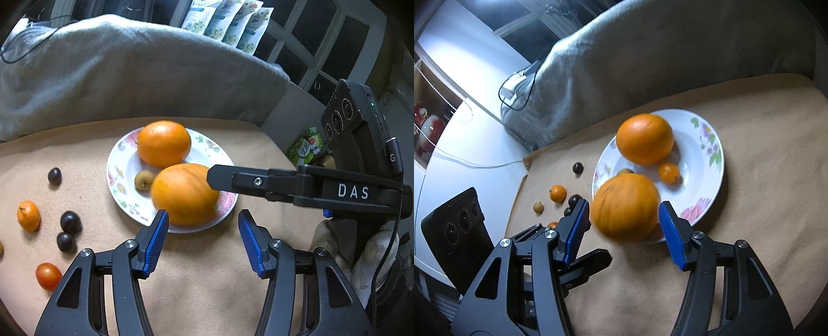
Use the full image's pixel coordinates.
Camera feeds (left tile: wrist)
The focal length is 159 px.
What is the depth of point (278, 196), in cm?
8.7
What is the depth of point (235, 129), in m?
0.375
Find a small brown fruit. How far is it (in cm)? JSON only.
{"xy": [142, 180], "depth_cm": 18.2}
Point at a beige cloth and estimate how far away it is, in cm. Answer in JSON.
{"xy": [207, 284], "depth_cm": 14.1}
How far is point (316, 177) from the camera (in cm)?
6.1
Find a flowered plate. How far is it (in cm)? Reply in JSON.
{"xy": [113, 165], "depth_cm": 17.4}
